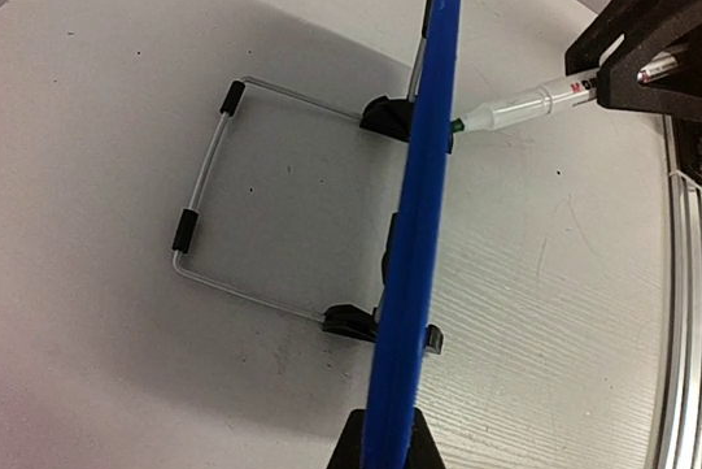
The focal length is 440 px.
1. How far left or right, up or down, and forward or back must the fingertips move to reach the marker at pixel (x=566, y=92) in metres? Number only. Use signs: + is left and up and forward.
-0.054, 0.062, 0.067
